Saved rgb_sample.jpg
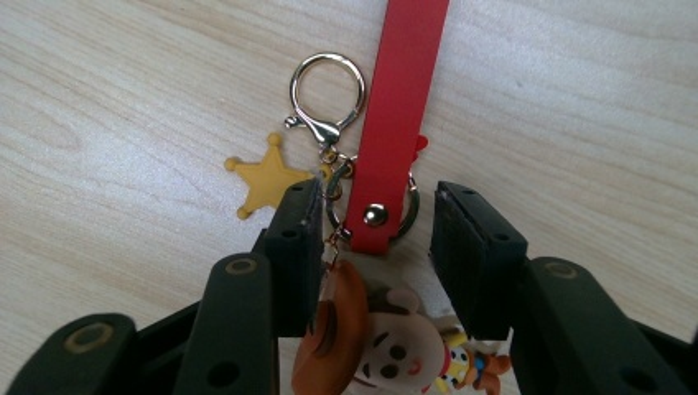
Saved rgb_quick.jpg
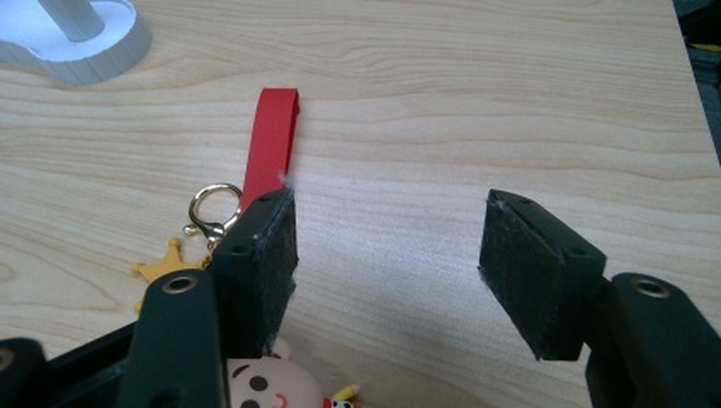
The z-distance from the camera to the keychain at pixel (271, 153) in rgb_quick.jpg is 6.3 inches.
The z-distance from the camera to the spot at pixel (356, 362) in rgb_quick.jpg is 5.0 inches.
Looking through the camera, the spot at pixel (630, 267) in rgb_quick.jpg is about 5.5 inches away.
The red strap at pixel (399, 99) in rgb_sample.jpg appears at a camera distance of 3.5 inches.
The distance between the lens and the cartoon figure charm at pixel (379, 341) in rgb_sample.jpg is 4.0 inches.
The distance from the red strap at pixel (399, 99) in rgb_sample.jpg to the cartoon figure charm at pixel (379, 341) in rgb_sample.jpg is 2.6 inches.
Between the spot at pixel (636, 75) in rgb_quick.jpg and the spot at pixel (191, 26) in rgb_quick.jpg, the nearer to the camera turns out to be the spot at pixel (636, 75) in rgb_quick.jpg.
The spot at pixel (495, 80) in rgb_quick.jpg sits 7.5 inches from the camera.
